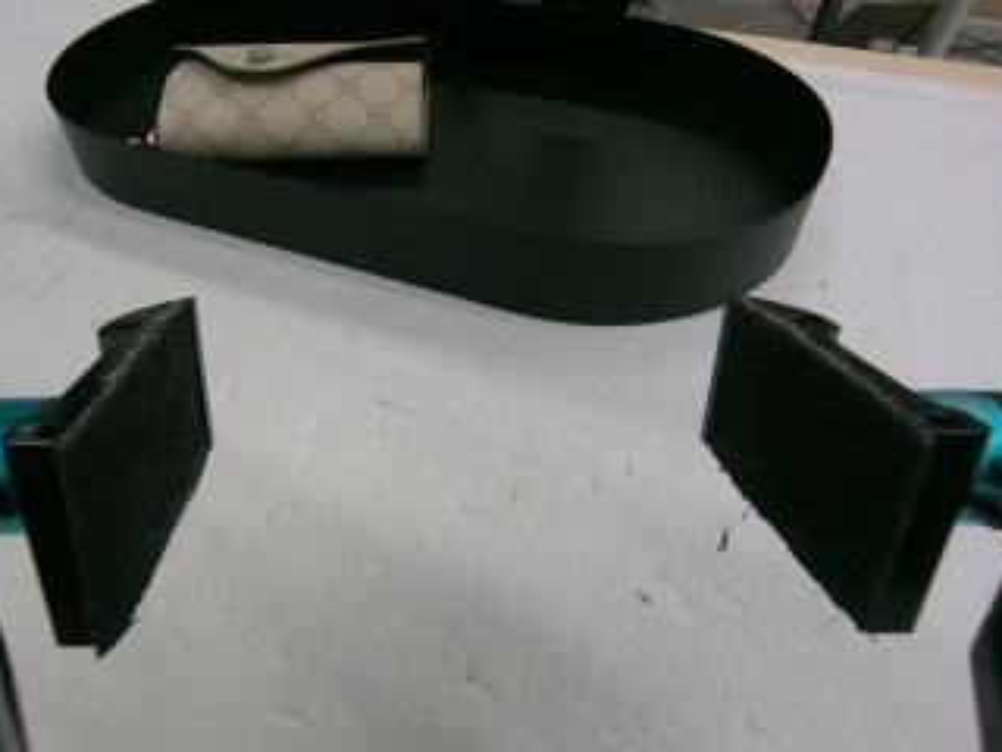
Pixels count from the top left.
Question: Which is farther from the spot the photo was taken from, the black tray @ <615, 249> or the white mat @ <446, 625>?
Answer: the black tray

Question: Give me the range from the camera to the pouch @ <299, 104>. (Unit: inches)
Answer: 9.8 inches

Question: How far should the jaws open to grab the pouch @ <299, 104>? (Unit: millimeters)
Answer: 41 millimeters

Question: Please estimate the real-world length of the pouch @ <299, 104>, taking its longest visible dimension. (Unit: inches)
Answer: 3.9 inches

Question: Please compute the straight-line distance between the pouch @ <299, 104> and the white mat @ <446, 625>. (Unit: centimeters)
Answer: 19.0 centimeters

